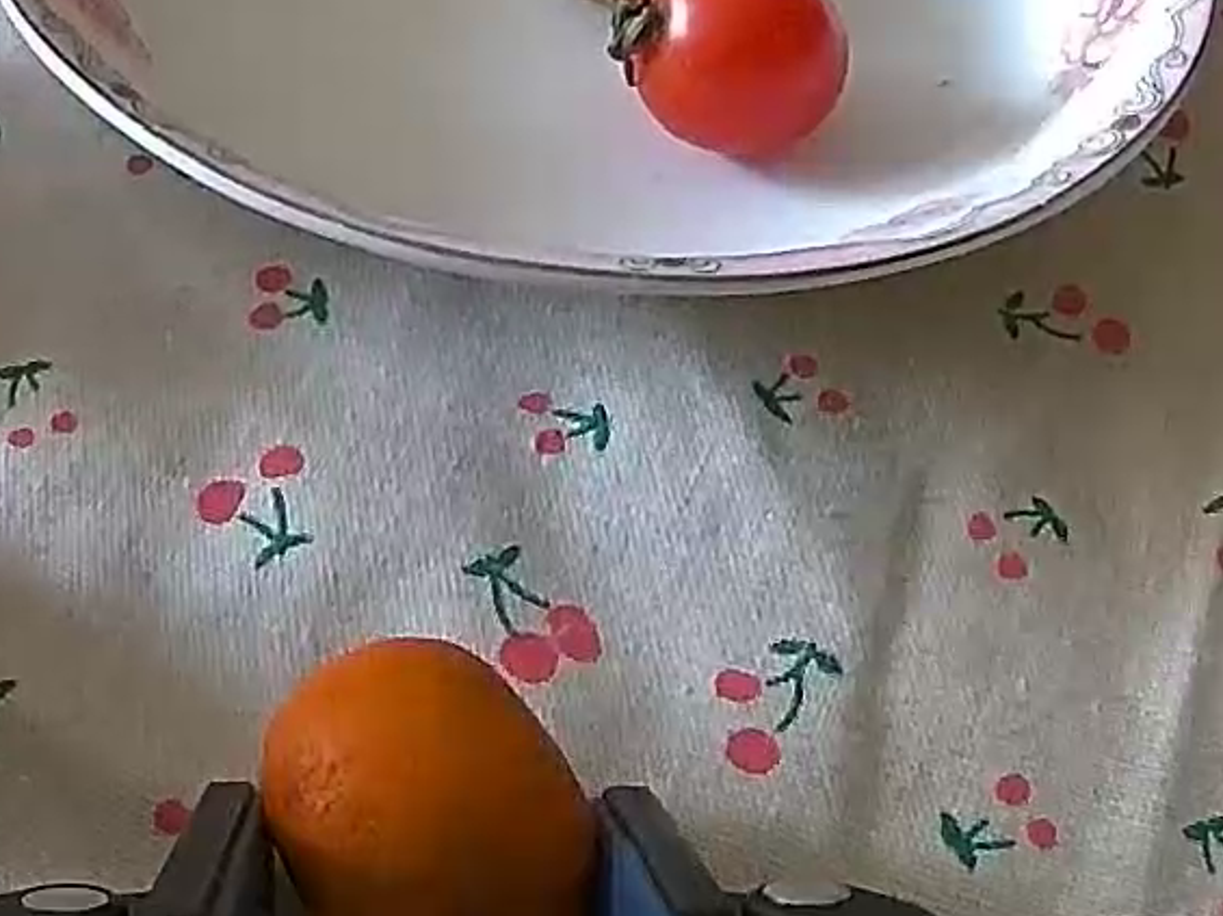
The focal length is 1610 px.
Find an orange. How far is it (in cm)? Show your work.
Position in the image: (423, 808)
Edge pixels: (290, 877), (568, 762)
Size in the image = sqrt((568 - 290)**2 + (877 - 762)**2) = 301 px
Actual size ~ 2.7 cm
Depth = focal length * actual size / size in the image = 1610 * 2.7 / 301 = 14.4 cm
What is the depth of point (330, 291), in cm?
21.3
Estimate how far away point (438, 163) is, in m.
0.214
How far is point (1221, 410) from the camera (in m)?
0.201
